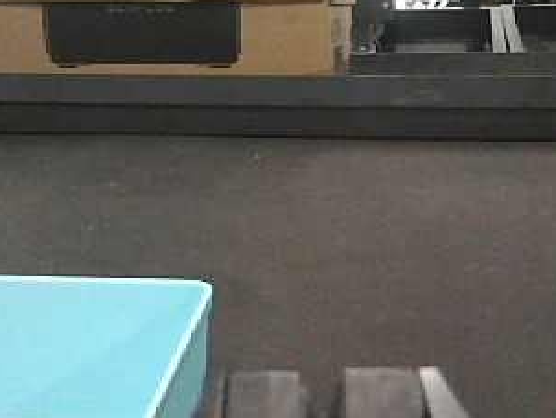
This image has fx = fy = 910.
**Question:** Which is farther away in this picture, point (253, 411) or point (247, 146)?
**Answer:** point (247, 146)

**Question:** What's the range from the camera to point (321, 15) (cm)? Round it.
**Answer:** 120

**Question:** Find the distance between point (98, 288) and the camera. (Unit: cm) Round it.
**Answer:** 53

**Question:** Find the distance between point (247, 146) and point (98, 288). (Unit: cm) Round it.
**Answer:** 50

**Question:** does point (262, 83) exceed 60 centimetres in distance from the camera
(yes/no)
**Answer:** Yes

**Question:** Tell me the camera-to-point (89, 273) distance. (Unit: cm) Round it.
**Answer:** 76

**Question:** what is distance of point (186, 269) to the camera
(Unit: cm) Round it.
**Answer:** 76

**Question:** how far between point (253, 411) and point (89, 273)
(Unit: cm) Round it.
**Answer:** 68

